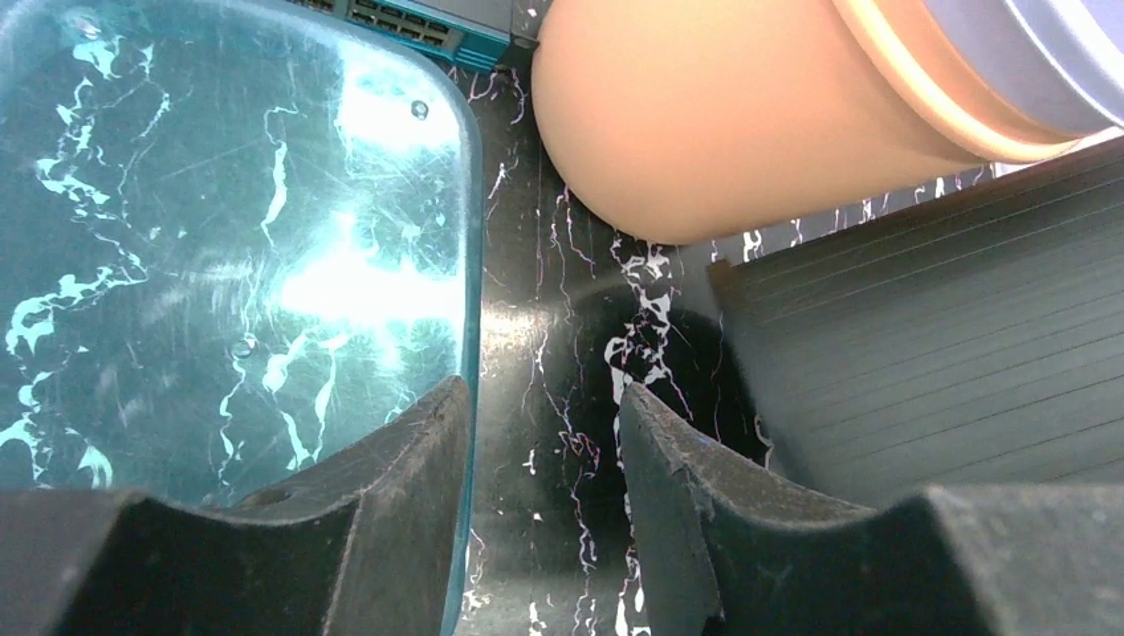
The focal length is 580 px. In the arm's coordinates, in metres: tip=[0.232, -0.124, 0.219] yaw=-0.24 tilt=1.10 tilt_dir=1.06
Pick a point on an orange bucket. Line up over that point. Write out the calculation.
Orange bucket: at (716, 119)
Going straight down, the gripper lands at: (382, 402)
Error right in the picture ≈ 0.115 m
Error up in the picture ≈ 0.129 m
Picture right, in the arm's axes = (cos(yaw), sin(yaw)) = (cos(-0.24), sin(-0.24)) = (0.971, -0.238)
Picture up, in the arm's axes = (-sin(yaw), cos(yaw)) = (0.238, 0.971)
Move = error right × picture right + error up × picture up = 0.115 × (0.971, -0.238) + 0.129 × (0.238, 0.971) = (0.142, 0.098) m
Target = tip + move = (0.232, -0.124) + (0.142, 0.098) = (0.374, -0.026) m
Distance to move = √(0.142² + 0.098²) = 0.173 m
Lined up before moving (within 0.02 m)? 0.173 ≥ 0.02, so no
